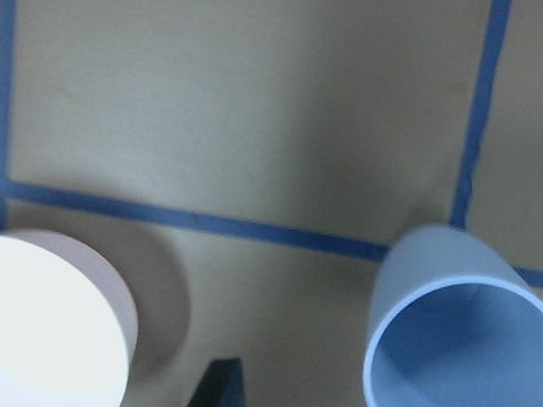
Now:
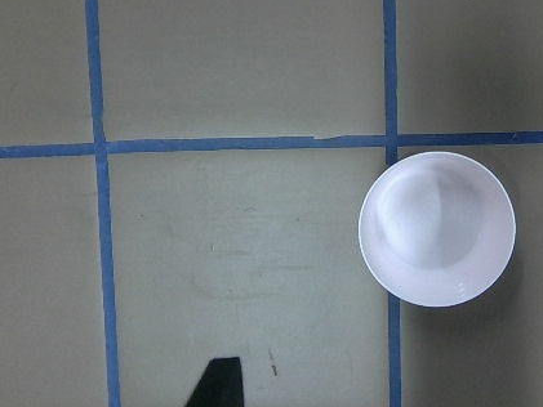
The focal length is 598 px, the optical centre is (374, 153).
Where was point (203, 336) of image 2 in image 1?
out of view
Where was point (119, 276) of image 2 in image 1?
out of view
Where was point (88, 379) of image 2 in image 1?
out of view
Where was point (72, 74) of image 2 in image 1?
out of view
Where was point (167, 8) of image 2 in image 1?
out of view
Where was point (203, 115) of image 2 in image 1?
out of view
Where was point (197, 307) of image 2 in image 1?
out of view
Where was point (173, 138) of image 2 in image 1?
out of view
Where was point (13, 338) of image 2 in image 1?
out of view
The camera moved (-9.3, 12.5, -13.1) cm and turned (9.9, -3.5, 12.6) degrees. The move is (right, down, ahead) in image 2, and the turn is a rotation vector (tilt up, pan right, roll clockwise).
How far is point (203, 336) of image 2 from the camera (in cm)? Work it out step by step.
In image 1: out of view, so can't triangulate
Depth ≈ 50.2 cm
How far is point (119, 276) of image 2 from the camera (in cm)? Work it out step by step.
In image 1: out of view, so can't triangulate
Depth ≈ 49.8 cm
